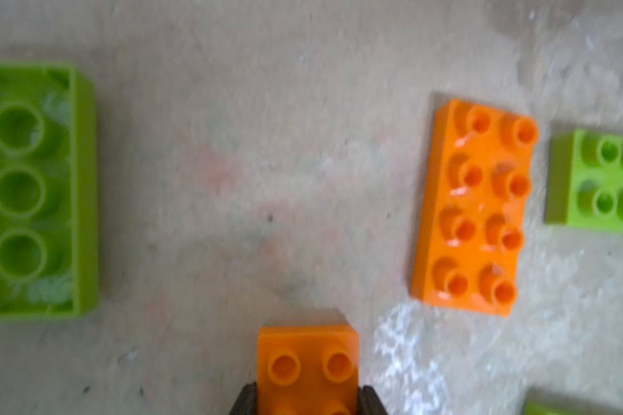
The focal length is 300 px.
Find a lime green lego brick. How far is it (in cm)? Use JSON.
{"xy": [18, 109], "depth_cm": 8.1}
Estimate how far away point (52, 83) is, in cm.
8.4
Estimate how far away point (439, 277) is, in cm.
9.6
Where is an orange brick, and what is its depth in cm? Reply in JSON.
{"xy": [484, 139], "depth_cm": 9.9}
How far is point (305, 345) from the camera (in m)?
0.09
